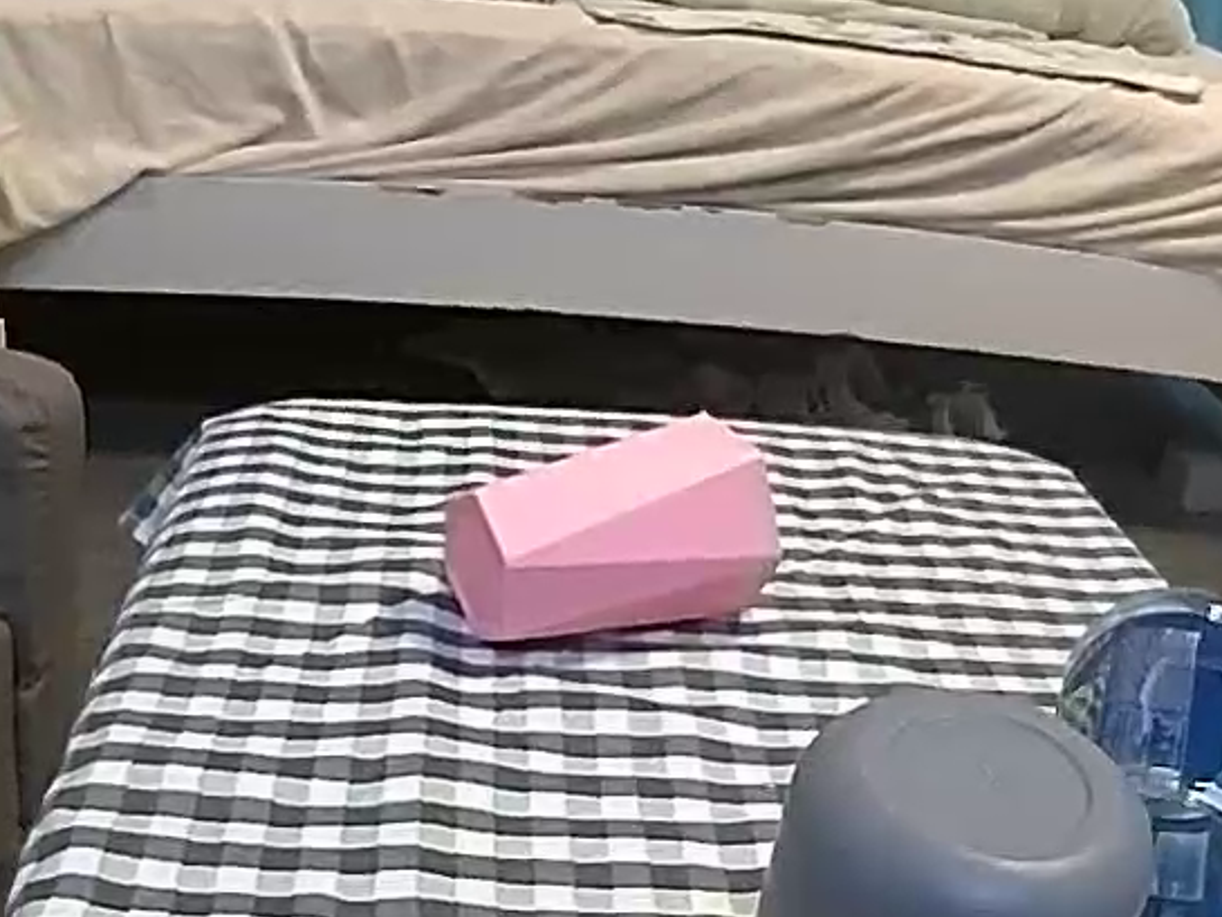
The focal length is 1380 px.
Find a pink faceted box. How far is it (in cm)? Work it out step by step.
Position in the image: (658, 528)
Opposite edges: (447, 560), (770, 507)
Size in the image = sqrt((770 - 447)^2 + (560 - 507)^2) = 327 px
Physical size: about 10.7 cm
Distance = focal length * physical size / size in the image = 1380 * 10.7 / 327 = 45.2 cm
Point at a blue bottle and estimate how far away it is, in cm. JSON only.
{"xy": [1167, 680], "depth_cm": 32.5}
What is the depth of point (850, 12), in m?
1.75
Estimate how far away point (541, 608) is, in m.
0.43
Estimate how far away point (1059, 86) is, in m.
1.40
